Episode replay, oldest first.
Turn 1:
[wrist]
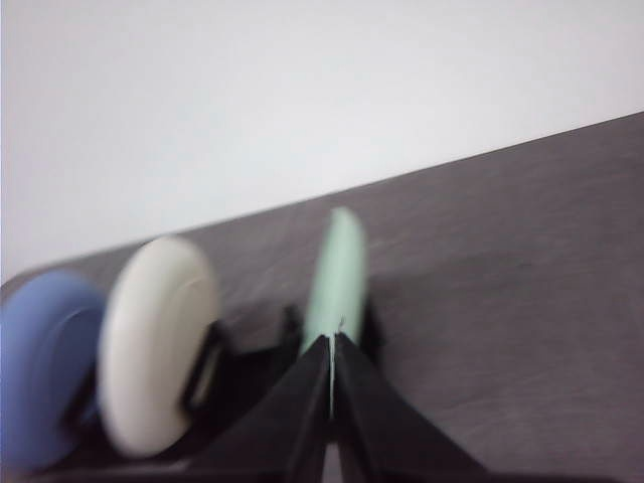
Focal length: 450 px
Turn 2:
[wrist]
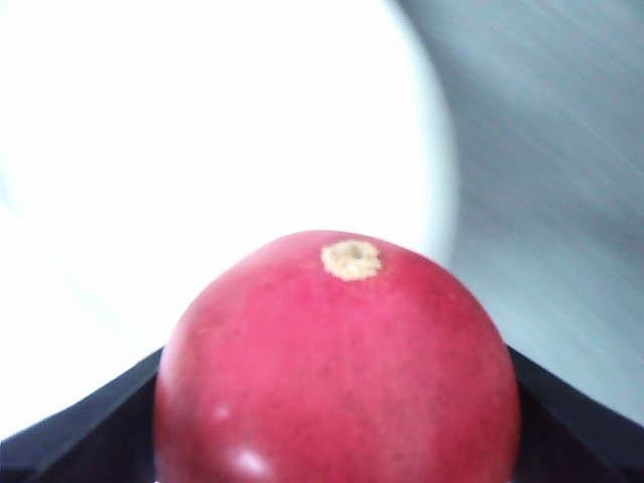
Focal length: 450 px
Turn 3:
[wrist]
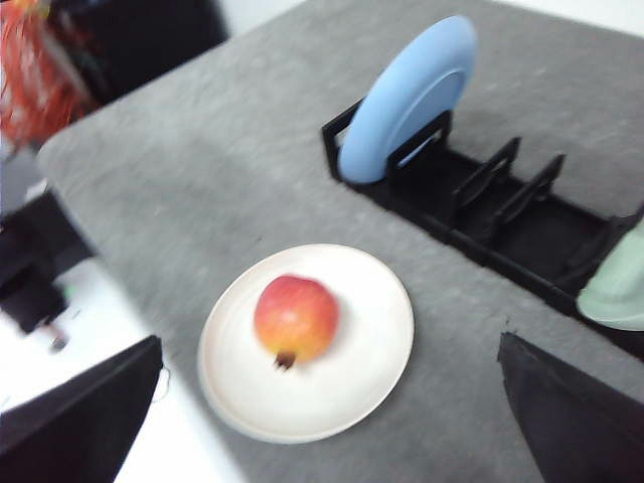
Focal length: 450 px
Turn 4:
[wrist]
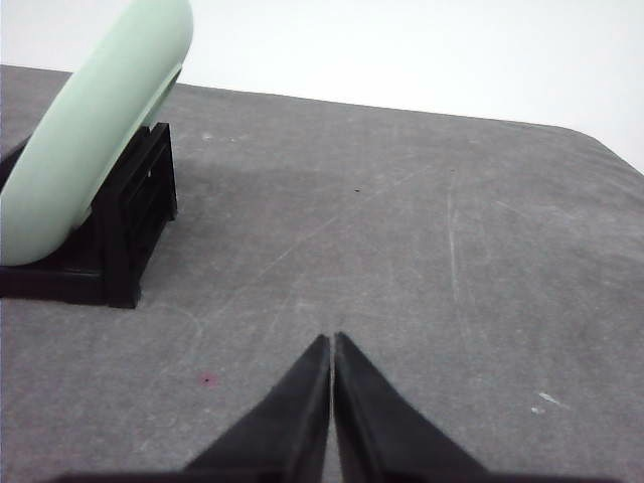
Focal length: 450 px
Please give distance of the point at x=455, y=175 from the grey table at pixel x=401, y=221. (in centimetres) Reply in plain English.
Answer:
About 13.7 cm.
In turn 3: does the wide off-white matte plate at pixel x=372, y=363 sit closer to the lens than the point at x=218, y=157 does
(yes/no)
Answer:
Yes.
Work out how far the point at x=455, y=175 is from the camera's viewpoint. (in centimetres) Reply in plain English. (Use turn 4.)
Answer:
Its depth is about 50.8 cm.
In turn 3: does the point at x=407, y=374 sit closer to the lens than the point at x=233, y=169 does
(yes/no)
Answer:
Yes.
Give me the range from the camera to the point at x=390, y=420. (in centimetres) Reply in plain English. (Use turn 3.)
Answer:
38.5 cm or so.
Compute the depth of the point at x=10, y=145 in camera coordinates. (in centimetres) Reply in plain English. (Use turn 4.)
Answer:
Roughly 44.8 cm from the viewpoint.
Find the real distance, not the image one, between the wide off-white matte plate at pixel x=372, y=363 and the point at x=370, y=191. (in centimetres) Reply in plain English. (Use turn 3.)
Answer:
Around 21.4 cm, point to point.
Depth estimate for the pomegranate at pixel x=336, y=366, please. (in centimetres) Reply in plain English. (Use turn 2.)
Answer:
The camera is 6.6 cm from the pomegranate at pixel x=336, y=366.
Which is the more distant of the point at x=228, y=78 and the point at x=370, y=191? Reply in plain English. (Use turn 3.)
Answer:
The point at x=228, y=78, it's more distant.
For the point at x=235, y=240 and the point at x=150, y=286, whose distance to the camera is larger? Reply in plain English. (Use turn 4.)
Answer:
the point at x=235, y=240
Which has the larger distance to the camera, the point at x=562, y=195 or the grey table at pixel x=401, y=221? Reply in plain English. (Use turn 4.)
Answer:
Looks like the point at x=562, y=195.
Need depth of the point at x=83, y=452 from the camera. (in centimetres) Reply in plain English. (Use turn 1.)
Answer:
Roughly 45.5 cm from the viewpoint.
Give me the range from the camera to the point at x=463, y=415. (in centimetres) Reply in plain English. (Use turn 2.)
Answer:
6.7 cm.
